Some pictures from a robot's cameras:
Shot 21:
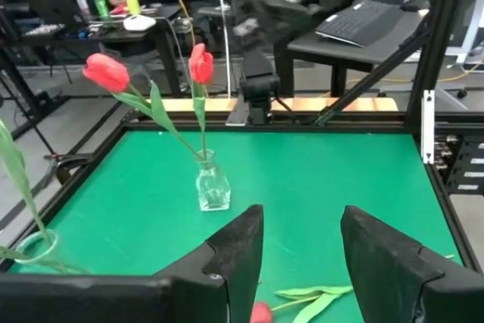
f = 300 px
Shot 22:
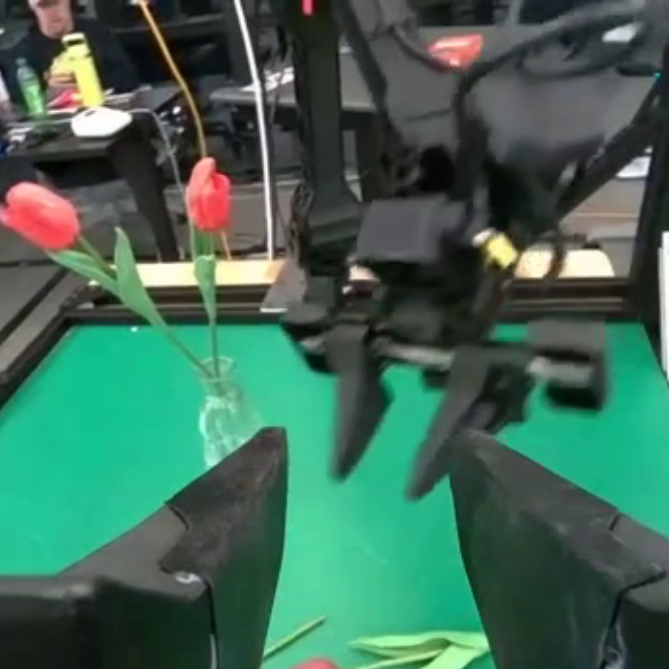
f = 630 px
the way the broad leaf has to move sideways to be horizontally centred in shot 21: left.
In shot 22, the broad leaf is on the right.
